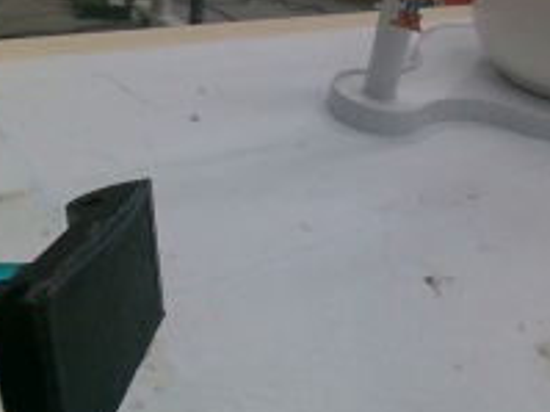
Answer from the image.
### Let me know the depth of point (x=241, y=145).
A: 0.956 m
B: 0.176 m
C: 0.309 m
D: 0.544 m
C

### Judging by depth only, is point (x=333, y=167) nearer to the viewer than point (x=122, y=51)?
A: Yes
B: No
A

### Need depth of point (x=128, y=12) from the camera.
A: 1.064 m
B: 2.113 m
B

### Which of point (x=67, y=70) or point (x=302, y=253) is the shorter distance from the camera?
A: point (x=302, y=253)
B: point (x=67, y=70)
A

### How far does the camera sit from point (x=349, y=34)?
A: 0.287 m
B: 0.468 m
B

